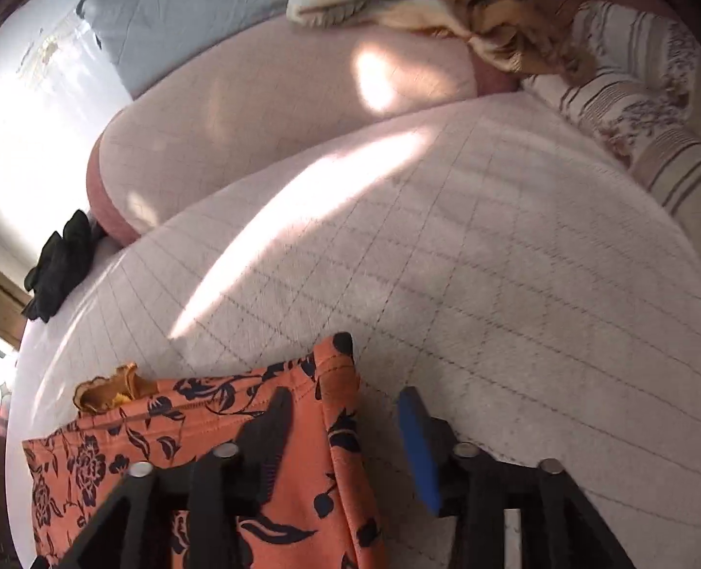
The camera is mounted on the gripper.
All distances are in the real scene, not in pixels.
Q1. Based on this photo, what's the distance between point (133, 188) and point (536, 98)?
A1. 25.3 inches or so.

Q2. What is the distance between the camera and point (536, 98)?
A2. Approximately 11.4 inches.

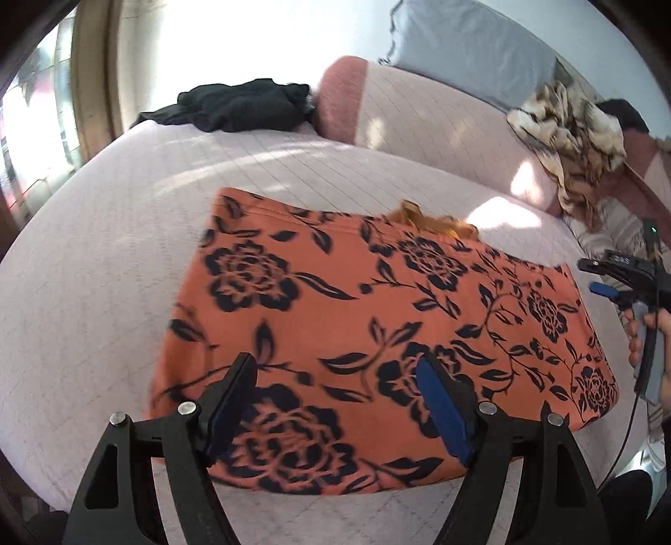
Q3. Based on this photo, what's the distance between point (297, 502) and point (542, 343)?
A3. 10.2 inches or so.

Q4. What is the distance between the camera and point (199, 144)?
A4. Approximately 14.6 inches.

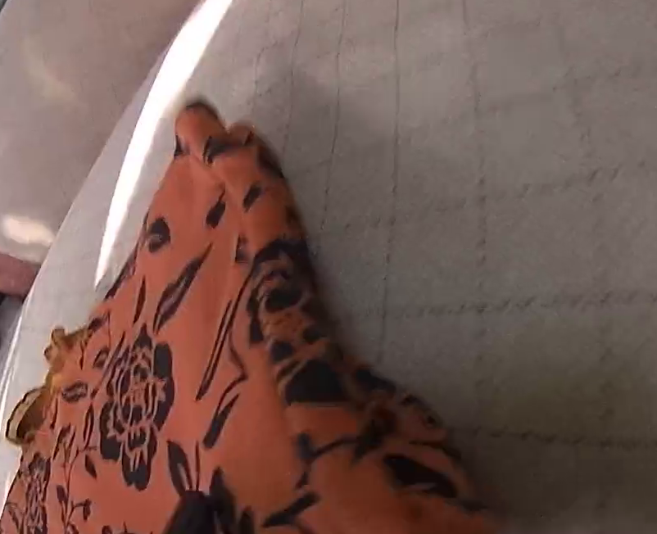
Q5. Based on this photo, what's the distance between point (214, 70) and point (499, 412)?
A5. 10.8 inches or so.

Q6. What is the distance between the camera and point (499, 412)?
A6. Approximately 5.0 inches.

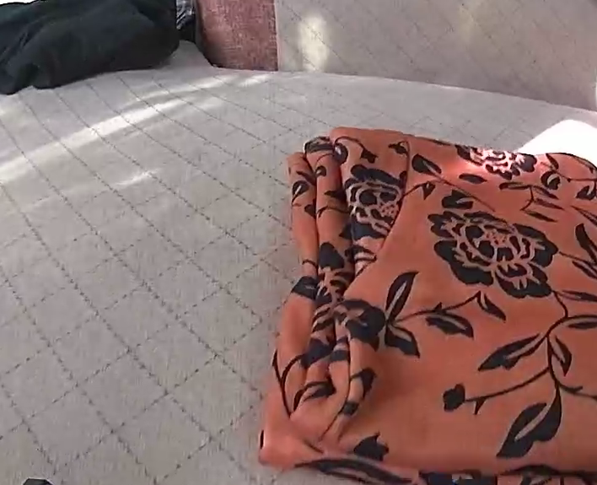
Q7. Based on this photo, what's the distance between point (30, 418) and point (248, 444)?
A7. 4.0 inches or so.

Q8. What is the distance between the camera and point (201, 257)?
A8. Approximately 11.9 inches.

